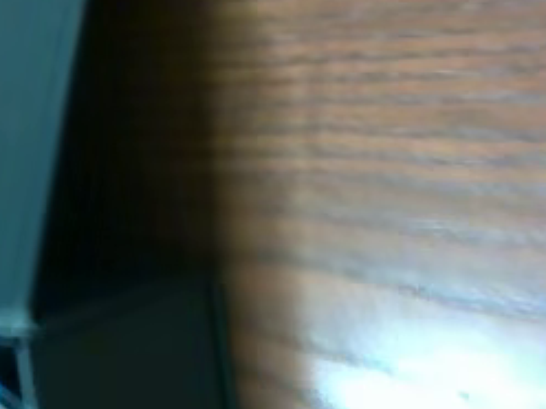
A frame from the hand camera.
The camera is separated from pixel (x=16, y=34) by 7.6 inches.
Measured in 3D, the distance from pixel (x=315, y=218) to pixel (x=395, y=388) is 2.0 inches.
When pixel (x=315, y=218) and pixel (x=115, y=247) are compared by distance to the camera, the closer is pixel (x=315, y=218).
